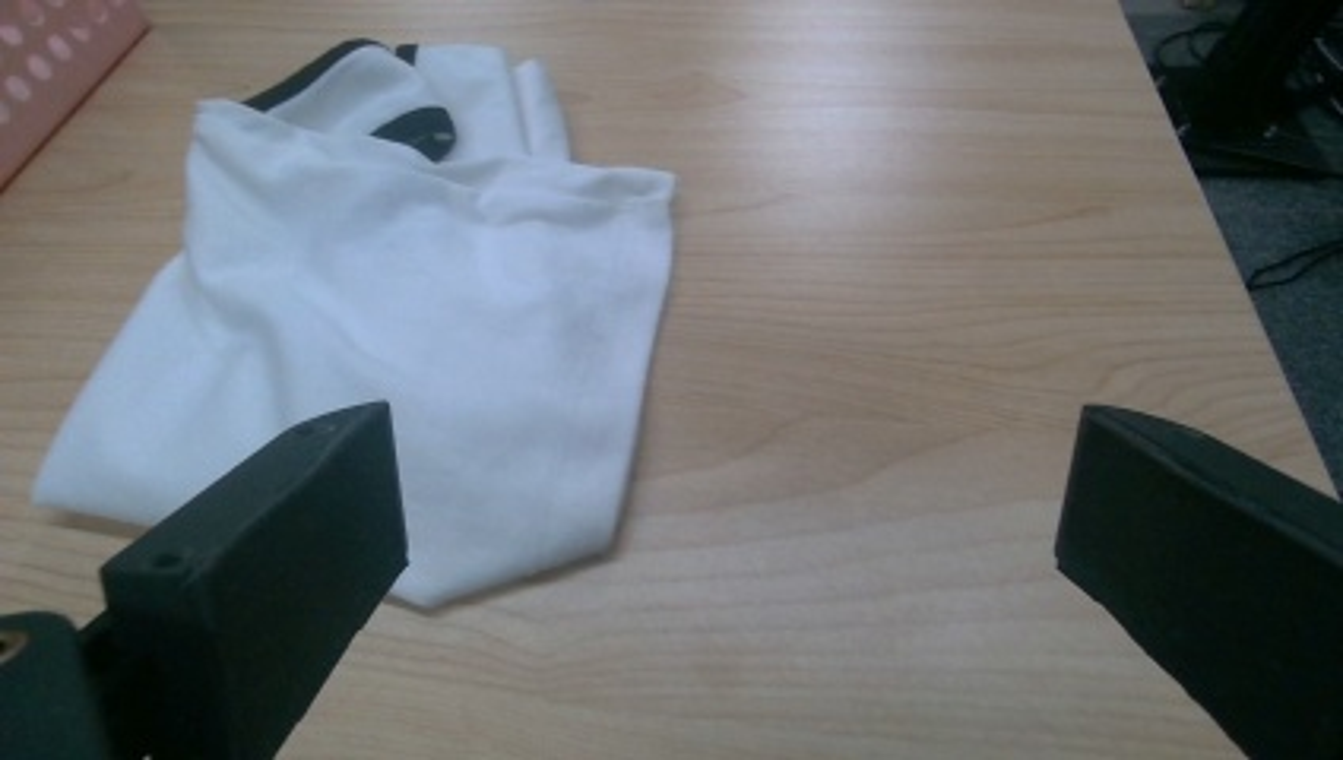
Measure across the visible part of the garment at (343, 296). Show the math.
Real size ≈ 16.0 cm
Edge pixels: (179, 253), (644, 377)
Apparent size = √((644 - 179)² + (377 - 253)²) = 481 px
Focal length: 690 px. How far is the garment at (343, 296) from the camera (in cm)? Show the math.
Depth = focal length · real size / apparent size = 690 · 16.0 / 481 = 23.0 cm
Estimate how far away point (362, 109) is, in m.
0.245
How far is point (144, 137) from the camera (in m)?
0.302
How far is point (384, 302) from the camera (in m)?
0.215
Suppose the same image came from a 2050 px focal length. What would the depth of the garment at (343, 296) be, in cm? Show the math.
Depth = focal length · real size / apparent size = 2050 · 16.0 / 481 = 68.2 cm
